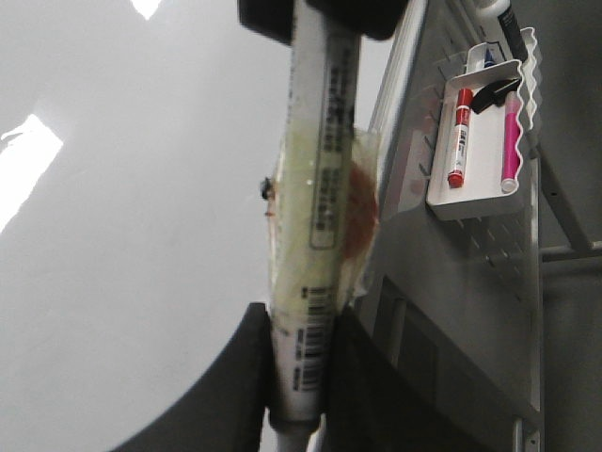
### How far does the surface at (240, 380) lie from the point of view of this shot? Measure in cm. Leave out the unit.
7.8

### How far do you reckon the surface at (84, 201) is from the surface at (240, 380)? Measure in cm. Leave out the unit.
20.7

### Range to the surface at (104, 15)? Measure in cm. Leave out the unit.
32.4

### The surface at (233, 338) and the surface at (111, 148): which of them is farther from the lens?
surface at (111, 148)

